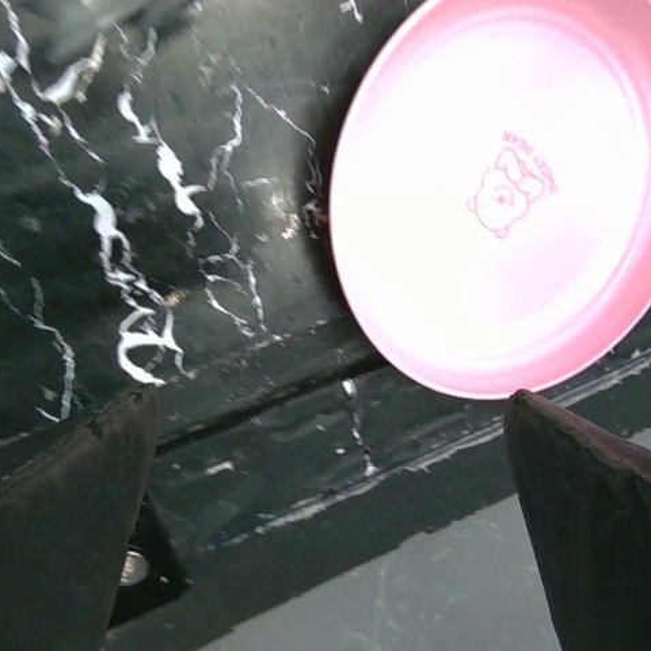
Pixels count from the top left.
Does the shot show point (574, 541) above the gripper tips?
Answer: nope
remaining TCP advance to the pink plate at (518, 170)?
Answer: 16.2 cm
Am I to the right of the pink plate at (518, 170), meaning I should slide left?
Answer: nope
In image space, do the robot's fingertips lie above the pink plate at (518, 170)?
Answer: nope
